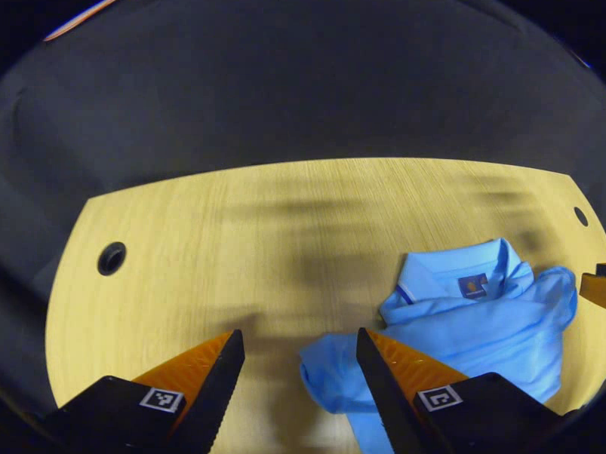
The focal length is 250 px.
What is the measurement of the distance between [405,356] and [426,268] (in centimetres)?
13.7

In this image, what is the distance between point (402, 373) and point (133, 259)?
1.056 feet

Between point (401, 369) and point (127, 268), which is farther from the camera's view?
point (127, 268)

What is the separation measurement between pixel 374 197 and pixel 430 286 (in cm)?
13.8

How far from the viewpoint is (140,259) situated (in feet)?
0.84

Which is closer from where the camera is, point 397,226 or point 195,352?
point 195,352

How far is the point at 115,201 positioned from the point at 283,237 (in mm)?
315

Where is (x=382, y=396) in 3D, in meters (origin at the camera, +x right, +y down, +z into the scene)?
(0.037, 0.086, 0.079)

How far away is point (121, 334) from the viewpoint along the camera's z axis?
19.3 cm

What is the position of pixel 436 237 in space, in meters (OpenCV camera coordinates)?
(0.152, 0.012, 0.245)

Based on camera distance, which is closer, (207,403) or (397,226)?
(207,403)

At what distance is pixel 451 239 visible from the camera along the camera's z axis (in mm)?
242

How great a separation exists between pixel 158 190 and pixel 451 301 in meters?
0.42

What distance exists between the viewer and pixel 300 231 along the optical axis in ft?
0.87

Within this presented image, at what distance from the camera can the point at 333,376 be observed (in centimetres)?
16.0

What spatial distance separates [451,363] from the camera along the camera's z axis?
15.1 cm

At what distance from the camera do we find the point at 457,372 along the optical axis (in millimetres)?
74

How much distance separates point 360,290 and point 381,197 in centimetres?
13.6

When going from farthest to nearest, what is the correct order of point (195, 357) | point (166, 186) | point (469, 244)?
point (166, 186), point (469, 244), point (195, 357)

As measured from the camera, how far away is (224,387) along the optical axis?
0.293 feet

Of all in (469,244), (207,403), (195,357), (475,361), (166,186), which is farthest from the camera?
(166,186)

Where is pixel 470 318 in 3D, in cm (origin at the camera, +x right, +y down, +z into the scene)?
(16.1, 9.5, 17.3)

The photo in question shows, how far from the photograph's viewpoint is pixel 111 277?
246 mm
